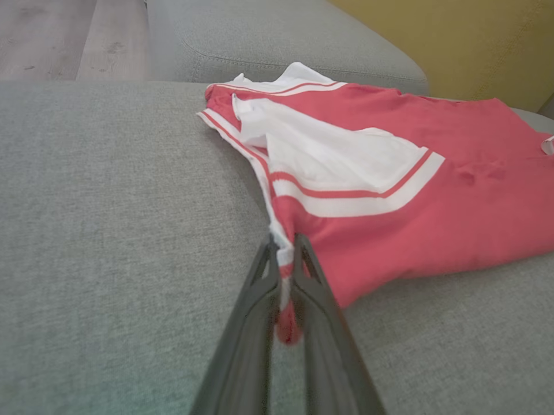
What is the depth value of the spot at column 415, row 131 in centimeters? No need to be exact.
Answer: 26
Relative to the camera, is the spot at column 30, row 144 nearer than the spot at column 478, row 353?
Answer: No.
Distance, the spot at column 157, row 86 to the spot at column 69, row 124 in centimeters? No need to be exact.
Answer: 10
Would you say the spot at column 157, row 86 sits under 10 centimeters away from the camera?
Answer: No.
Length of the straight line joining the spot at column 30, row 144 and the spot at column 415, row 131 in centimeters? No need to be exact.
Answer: 29
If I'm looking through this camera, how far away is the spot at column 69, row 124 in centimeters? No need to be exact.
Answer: 19
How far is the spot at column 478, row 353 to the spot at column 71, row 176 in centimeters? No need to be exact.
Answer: 22
